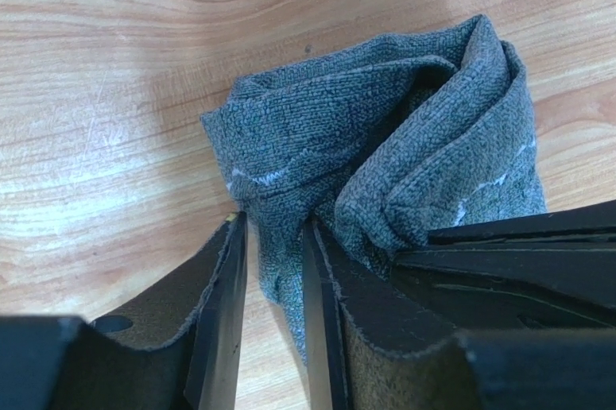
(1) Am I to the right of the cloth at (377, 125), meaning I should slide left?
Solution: No.
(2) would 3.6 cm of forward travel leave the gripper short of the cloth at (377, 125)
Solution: No.
